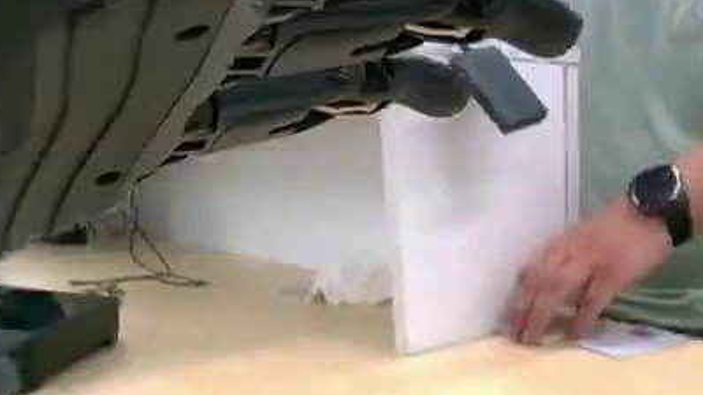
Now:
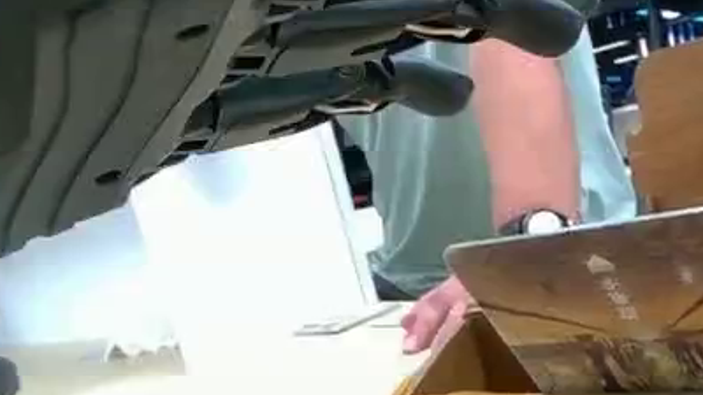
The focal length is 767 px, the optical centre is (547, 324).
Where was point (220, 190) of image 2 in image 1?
[471, 177]
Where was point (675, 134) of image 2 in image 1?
out of view
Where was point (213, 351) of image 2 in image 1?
[428, 336]
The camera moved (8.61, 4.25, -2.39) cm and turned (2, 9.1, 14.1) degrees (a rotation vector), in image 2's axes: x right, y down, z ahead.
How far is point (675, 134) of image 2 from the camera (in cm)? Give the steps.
Same point in image 1: out of view, so can't triangulate
Estimated depth ~ 27.5 cm
